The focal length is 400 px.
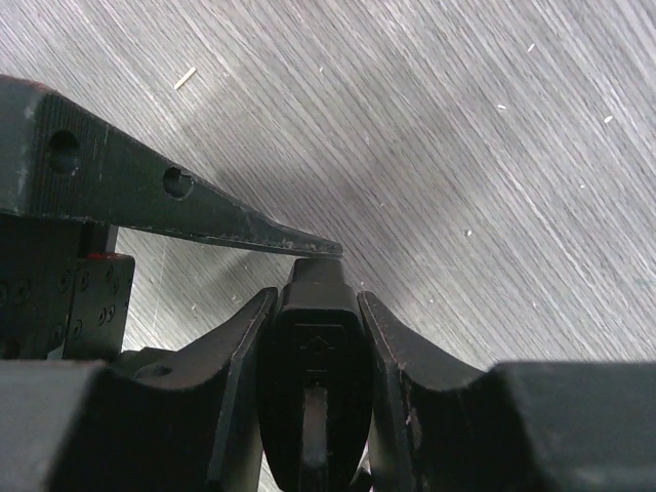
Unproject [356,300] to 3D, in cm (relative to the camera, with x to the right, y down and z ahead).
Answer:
(1.0, 1.4, 11.4)

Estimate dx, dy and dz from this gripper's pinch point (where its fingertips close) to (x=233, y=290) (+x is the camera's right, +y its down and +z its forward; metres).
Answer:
(-0.041, 0.002, 0.047)

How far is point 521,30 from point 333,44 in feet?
0.244

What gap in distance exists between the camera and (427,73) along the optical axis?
165 millimetres

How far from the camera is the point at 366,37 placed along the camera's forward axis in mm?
165

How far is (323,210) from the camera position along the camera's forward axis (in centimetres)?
18.2

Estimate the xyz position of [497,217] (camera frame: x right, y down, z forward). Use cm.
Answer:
(7.6, -1.4, 17.3)

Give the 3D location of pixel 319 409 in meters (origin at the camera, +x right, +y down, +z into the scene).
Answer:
(-0.001, 0.037, 0.092)

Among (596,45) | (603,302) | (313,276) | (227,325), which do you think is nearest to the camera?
(227,325)

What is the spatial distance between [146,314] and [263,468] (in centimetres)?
10.4

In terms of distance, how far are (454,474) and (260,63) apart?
168 mm

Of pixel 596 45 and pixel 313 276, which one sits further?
pixel 596 45

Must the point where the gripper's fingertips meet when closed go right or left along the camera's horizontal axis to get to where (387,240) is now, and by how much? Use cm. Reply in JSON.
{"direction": "right", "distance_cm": 3.2}

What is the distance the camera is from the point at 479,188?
0.172 meters

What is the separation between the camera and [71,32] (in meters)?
0.179

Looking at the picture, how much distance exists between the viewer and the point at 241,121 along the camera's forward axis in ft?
0.585

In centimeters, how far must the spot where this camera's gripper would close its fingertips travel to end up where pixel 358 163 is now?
6.4

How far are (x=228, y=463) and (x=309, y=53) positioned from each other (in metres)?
0.155

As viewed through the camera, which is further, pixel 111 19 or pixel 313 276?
pixel 111 19

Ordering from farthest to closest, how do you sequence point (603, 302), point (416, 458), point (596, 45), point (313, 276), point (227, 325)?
1. point (603, 302)
2. point (596, 45)
3. point (313, 276)
4. point (227, 325)
5. point (416, 458)

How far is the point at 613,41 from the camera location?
0.154 meters

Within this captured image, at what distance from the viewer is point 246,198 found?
185 mm

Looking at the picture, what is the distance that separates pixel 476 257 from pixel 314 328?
0.106 m

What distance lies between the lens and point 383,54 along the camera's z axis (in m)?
0.165

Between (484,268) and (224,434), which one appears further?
(484,268)

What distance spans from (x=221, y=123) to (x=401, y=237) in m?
0.095

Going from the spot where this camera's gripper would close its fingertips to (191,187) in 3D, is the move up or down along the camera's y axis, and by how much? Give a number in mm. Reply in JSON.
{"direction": "up", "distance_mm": 35}
